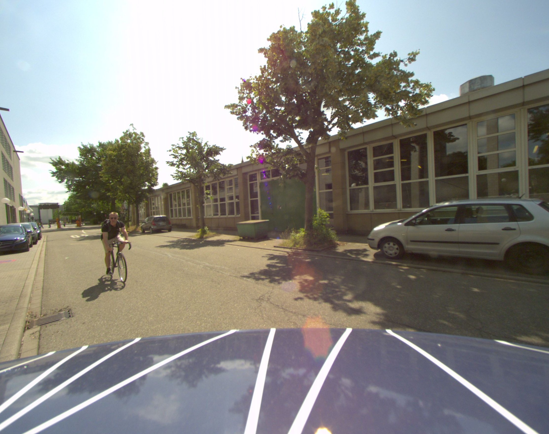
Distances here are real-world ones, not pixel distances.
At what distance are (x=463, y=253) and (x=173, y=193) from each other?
27116 millimetres

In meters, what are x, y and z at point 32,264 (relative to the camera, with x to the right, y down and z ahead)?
(-9.47, 1.84, 8.74)

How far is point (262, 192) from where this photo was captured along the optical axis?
15.5 m

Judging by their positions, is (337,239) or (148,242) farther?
(148,242)

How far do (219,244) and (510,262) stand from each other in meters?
10.5

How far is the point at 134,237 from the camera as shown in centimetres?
1985

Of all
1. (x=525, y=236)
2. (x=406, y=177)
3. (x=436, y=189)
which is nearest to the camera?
(x=525, y=236)

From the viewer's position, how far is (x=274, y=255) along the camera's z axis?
8123 millimetres

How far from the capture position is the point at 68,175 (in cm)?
4428

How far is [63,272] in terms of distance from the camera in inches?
283

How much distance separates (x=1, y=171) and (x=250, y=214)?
4129cm

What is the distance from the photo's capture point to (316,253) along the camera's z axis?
7580 millimetres

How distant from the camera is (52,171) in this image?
4315cm

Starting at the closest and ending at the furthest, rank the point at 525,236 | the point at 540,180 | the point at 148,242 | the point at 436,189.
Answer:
the point at 525,236
the point at 540,180
the point at 436,189
the point at 148,242

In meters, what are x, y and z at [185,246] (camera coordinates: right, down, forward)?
(-4.64, 1.52, 11.66)

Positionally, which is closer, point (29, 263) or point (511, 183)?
point (511, 183)

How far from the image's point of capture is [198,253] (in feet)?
30.9

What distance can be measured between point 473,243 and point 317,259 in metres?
3.80

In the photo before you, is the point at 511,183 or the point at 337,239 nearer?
the point at 511,183

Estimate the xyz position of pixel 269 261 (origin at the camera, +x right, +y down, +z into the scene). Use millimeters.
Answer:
(-160, 1421, 7247)

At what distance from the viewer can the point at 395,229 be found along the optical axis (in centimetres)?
586

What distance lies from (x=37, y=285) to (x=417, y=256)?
9.80m

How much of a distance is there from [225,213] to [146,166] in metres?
11.8
